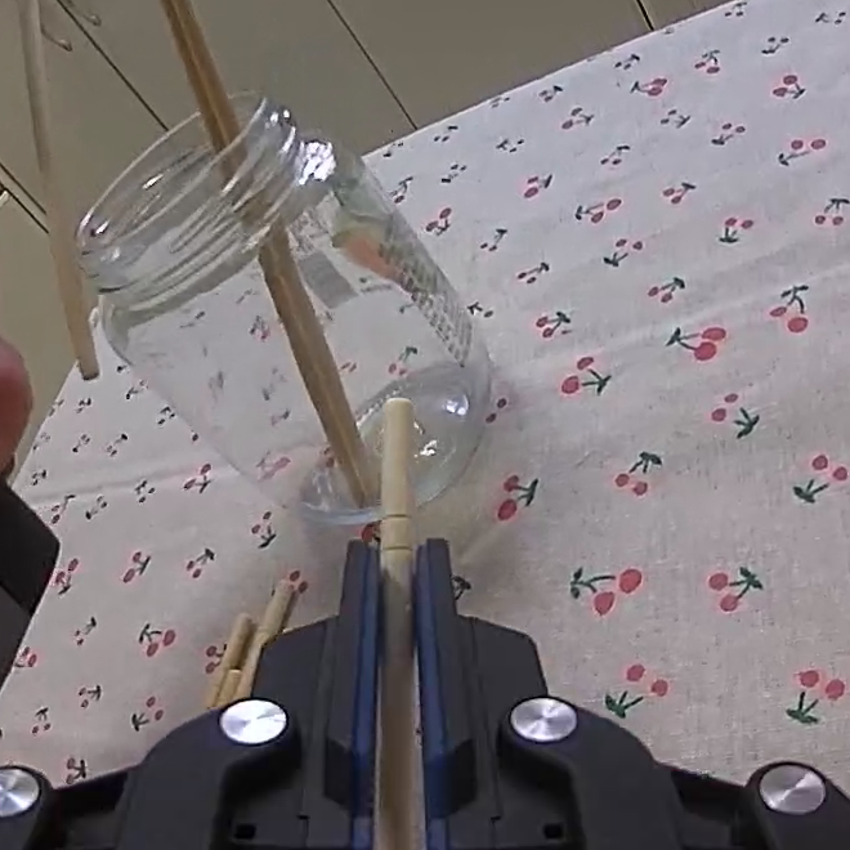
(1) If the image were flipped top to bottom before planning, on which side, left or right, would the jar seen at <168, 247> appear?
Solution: Left.
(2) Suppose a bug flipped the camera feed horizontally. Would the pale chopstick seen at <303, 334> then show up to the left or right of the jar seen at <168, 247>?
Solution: Left.
